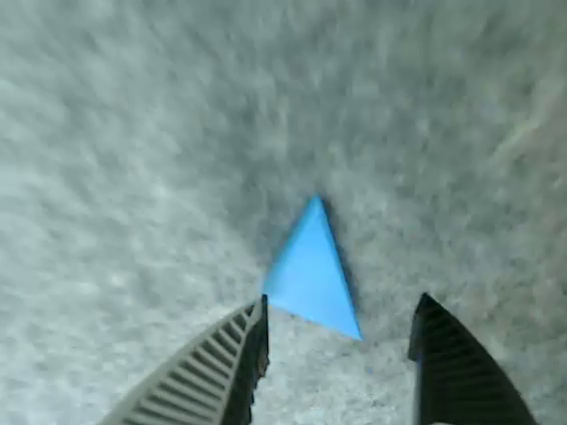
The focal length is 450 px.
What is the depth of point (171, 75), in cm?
11.2
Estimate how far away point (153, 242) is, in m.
0.132
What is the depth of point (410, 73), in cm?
11.7
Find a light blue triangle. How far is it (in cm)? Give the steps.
Location: (306, 285)
Endpoints: (264, 289), (341, 267)
Span in pixels = sqrt((341 - 264)^2 + (289 - 267)^2) = 80 px
Actual span: about 2.5 cm
Distance = focal length * actual span / span in pixels = 450 * 2.5 / 80 = 14.1 cm
